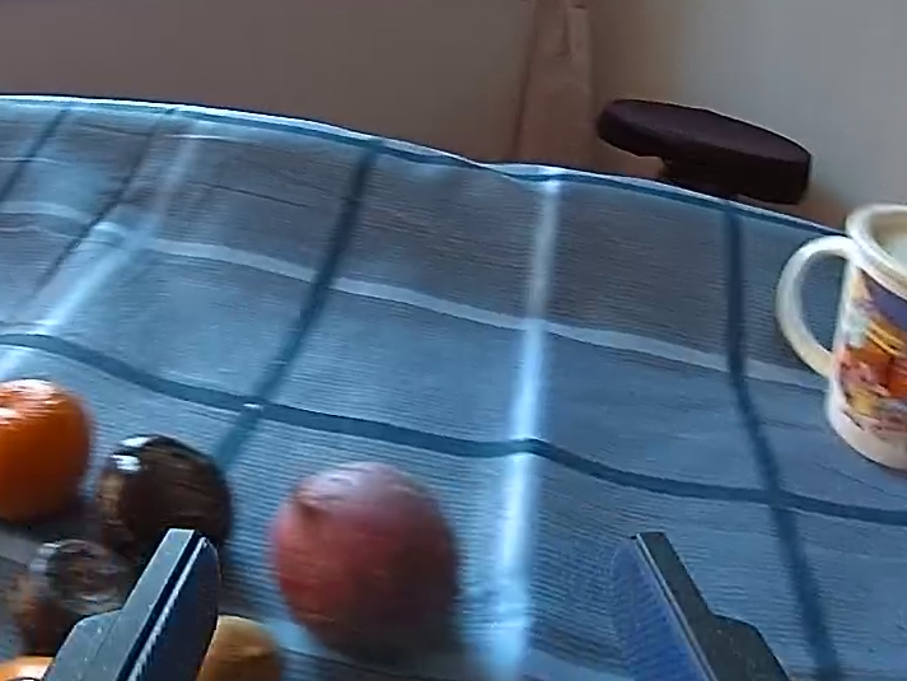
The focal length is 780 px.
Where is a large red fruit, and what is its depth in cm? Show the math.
Position in the image: (363, 546)
Edges: (339, 468), (391, 650)
Apparent size = √((391 - 339)² + (650 - 468)²) = 189 px
Physical size ≈ 4.7 cm
Depth = focal length × physical size / apparent size = 780 × 4.7 / 189 = 19.4 cm
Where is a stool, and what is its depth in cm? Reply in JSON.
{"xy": [716, 155], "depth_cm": 180.7}
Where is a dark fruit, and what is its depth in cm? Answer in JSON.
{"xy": [158, 484], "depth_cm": 20.7}
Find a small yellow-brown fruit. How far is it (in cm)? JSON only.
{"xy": [243, 662], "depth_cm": 16.7}
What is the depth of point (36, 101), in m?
0.466
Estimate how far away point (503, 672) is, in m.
0.190
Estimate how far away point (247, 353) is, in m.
0.329
